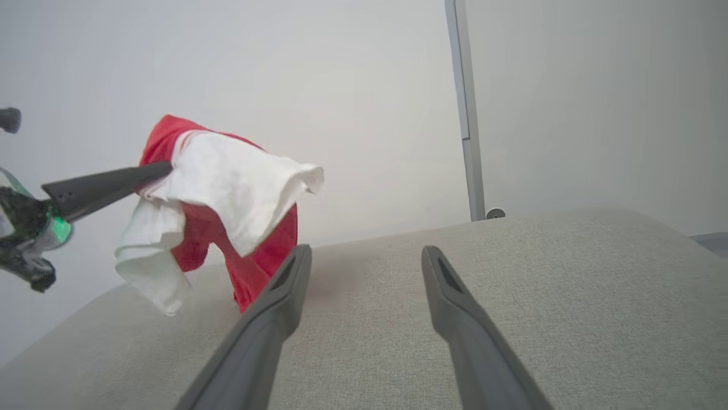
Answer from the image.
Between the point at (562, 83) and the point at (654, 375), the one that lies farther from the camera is the point at (562, 83).
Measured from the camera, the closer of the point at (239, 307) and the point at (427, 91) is the point at (239, 307).
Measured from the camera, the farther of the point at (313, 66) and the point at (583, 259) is the point at (313, 66).
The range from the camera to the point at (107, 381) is 324 millimetres.
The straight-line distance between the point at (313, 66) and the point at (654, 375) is 641 millimetres.
